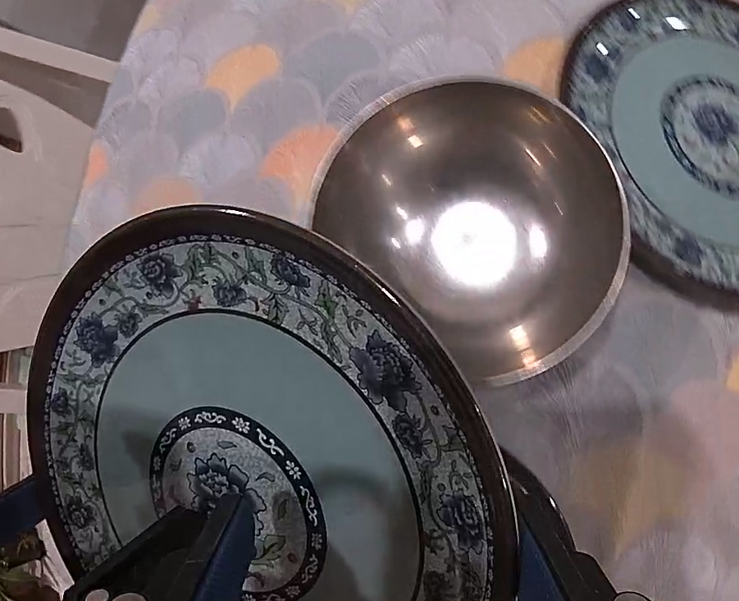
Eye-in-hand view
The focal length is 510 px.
distance from the surface at (35, 55) to the surface at (253, 227):
45.4 cm
the surface at (343, 465) depth:
10.3 cm
straight-line distance the surface at (343, 465) to the surface at (439, 263):
11.7 cm
farther object (the surface at (253, 227) | the surface at (439, 263)):
the surface at (439, 263)
how much farther the surface at (35, 55) is than the surface at (182, 452):
24.2 cm
the surface at (695, 396) range from camera:
18.8 cm
the surface at (454, 239) / the surface at (182, 452) distance:
13.4 cm
measured depth of the surface at (454, 239):
20.3 cm
